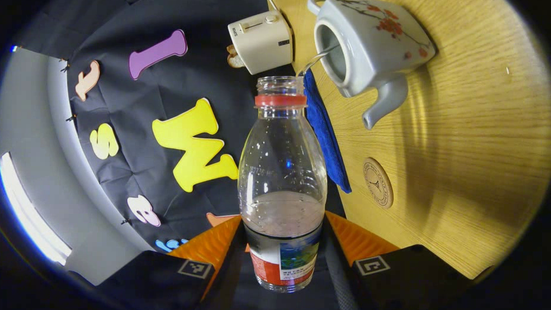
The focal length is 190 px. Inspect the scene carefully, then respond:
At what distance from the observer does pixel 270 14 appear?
328mm

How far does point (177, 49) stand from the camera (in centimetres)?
56.4

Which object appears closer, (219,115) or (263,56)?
(263,56)

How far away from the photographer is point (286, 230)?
0.311 feet

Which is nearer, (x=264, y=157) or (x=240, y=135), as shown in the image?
(x=264, y=157)

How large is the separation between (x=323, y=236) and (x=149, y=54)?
0.900 m

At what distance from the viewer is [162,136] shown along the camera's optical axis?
25.78 inches

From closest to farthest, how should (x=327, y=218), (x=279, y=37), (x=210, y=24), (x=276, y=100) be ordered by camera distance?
(x=276, y=100) → (x=327, y=218) → (x=279, y=37) → (x=210, y=24)

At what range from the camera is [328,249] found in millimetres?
98

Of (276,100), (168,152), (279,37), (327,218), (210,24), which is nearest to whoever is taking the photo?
(276,100)

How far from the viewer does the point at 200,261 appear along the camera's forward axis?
76 mm

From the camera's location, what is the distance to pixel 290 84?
91 mm

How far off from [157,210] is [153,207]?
2.4cm

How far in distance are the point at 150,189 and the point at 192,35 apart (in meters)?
0.786

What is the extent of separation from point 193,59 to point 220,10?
0.804 ft

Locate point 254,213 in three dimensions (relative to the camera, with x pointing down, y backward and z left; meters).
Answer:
(0.036, -0.098, 0.012)

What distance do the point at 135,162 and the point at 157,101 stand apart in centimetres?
35.5

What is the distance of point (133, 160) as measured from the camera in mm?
719

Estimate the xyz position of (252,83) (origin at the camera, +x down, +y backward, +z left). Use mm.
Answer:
(-272, -594, 81)

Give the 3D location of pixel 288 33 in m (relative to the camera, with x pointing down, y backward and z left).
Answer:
(-0.307, -0.340, -0.026)

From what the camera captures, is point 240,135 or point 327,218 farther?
point 240,135

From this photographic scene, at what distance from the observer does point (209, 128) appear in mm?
631

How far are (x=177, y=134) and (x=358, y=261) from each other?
723 mm
